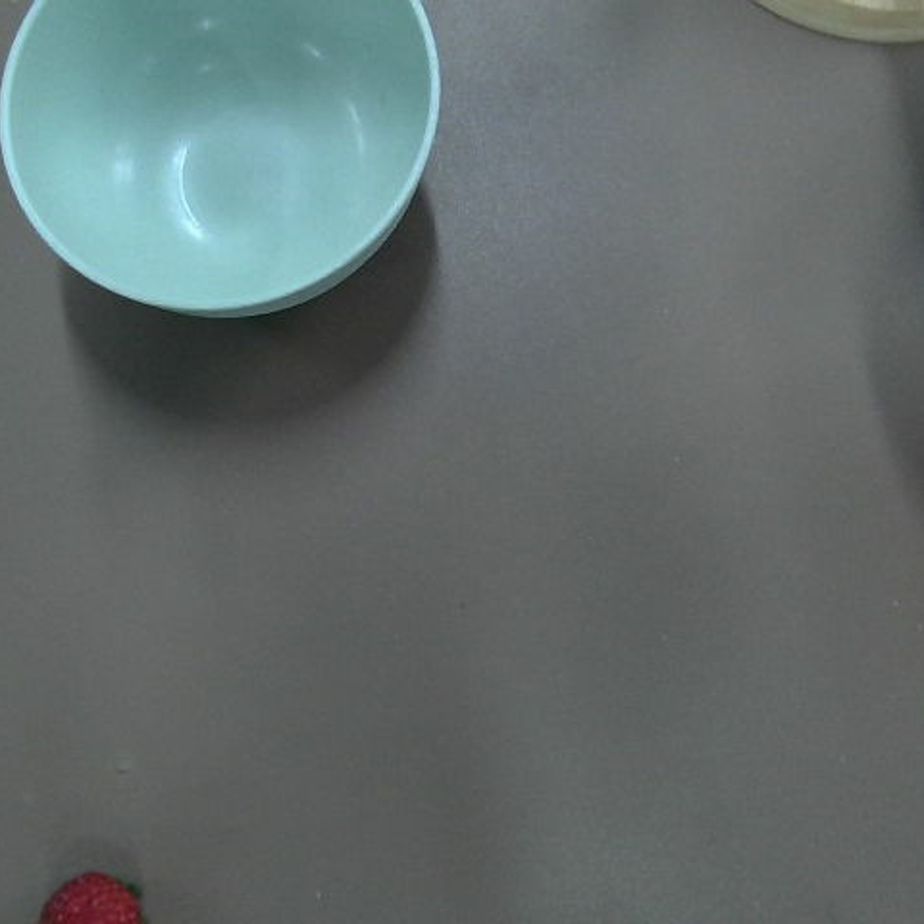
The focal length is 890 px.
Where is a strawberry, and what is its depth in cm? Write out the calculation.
Pixel: (95, 896)
Edge pixels: (51, 898), (137, 898)
Span in the image = 137 − 51 = 86 px
True span ≈ 2.6 cm
Depth = focal length × true span / span in the image = 890 × 2.6 / 86 = 26.9 cm
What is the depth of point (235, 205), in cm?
31.5
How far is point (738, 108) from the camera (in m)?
0.312
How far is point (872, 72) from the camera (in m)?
0.310
